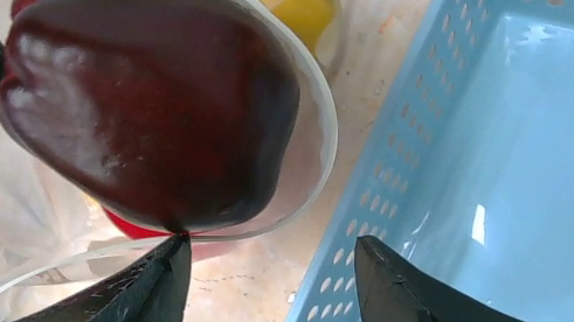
Does dragging the blue basket near (507, 173) leftward take it away from the middle of the image? Format: JSON
=> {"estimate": "no"}
Cutting the print down the middle and keeping only the right piece, would you still have most of the maroon fruit near (146, 85)? Format: JSON
=> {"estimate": "no"}
Which half of the picture (left or right) would you mask so that the maroon fruit near (146, 85) disappears? Format: JSON
=> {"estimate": "left"}
